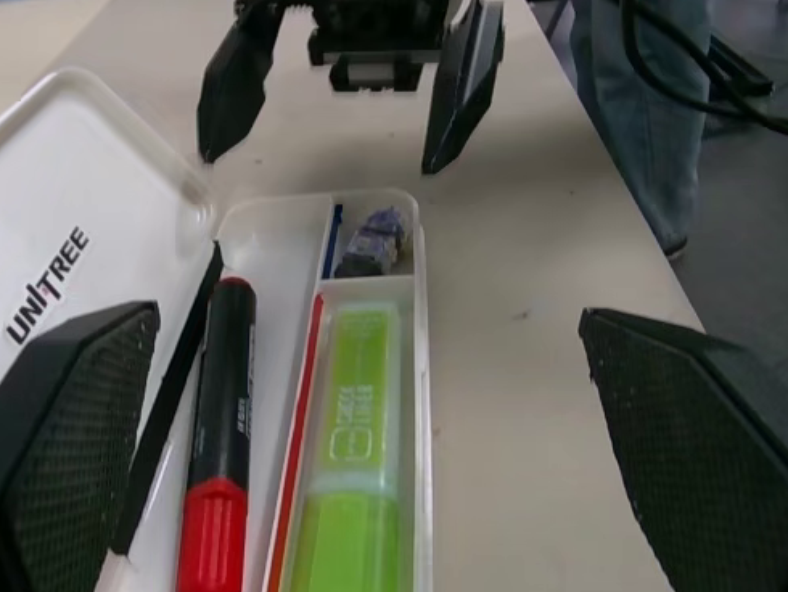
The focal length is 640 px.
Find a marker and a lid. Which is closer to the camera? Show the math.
Marker: at (209, 575), depth ≈ 16.5 cm
Lid: at (66, 216), depth ≈ 21.5 cm
Depths: 16.5 < 21.5
Answer: marker
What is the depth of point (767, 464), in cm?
6.1
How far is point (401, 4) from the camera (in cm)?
22.1
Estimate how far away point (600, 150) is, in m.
0.302
